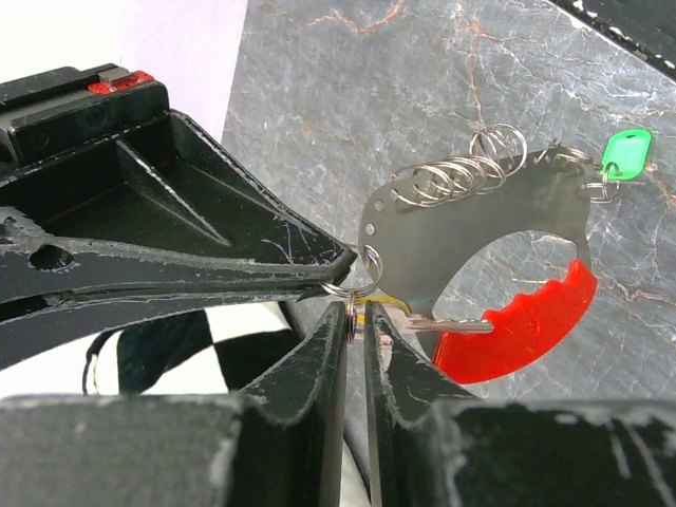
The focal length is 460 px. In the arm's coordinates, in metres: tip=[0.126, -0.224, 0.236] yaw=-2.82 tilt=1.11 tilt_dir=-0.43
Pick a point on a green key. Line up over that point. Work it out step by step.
Green key: pixel (628, 143)
Where the gripper would land: (416, 297)
Error right in the image ~ -0.019 m (as if seen from straight overhead; perspective puts the point's pixel right of the landing spot)
Error up in the image ~ 0.056 m
Image right, in the arm's axes = (cos(yaw), sin(yaw)) = (cos(-2.82), sin(-2.82)) = (-0.949, -0.316)
Image up, in the arm's axes = (-sin(yaw), cos(yaw)) = (0.316, -0.949)
Move = error right * image right + error up * image up = -0.019 * (-0.949, -0.316) + 0.056 * (0.316, -0.949) = (0.036, -0.047) m
Goal = tip + move = (0.126, -0.224) + (0.036, -0.047) = (0.162, -0.271) m
Length of the move = sqrt(0.036**2 + (-0.047)**2) = 0.059 m
Already lined up (within 0.02 m)? 0.059 >= 0.02, so no
